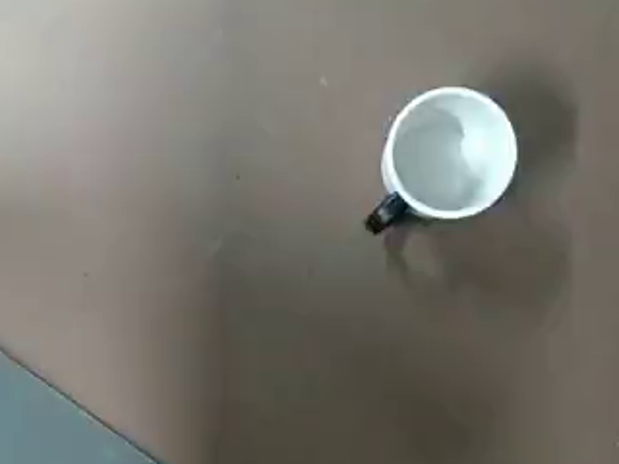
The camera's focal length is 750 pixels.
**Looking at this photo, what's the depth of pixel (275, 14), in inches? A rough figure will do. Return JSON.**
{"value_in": 25}

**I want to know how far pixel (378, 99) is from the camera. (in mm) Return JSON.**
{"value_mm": 639}

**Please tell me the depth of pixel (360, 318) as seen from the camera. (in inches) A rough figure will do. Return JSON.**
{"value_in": 25}

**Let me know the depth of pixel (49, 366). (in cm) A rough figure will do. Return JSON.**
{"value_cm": 63}

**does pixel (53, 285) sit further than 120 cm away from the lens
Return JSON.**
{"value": false}

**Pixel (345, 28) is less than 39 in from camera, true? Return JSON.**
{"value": true}

